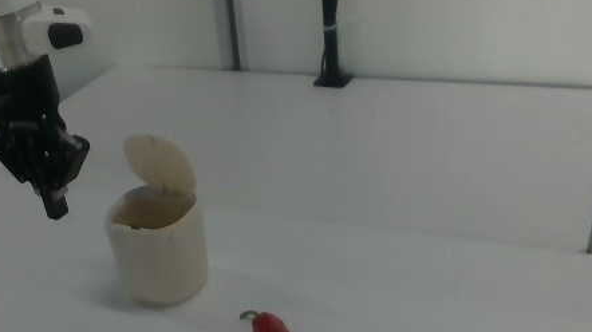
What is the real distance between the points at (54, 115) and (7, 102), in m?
0.049
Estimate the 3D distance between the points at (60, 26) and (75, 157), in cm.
13.0
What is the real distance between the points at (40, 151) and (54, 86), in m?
0.069
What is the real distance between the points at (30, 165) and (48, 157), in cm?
2.8
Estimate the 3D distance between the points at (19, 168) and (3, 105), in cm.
9.7
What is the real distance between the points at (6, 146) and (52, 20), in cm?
16.3
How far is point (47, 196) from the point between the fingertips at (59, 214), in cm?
3.2
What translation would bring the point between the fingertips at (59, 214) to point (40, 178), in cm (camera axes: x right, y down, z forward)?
-1.3, -3.7, -3.6
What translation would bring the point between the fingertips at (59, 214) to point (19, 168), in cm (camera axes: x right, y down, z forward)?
-3.9, -5.0, -2.3
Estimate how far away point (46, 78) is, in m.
0.806
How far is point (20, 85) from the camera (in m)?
0.788
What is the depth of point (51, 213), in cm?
88.8
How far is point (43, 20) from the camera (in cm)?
76.9
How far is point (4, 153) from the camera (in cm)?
87.5
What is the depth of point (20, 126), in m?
0.839
